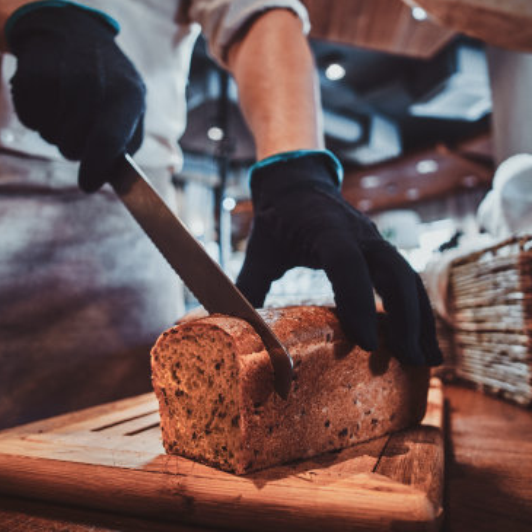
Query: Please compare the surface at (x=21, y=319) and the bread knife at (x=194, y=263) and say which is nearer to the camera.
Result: The bread knife at (x=194, y=263)
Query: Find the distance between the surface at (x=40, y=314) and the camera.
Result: 48 centimetres
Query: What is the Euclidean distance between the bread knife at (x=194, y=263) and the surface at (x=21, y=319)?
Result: 24 centimetres
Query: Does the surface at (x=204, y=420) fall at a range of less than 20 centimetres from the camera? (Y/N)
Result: N
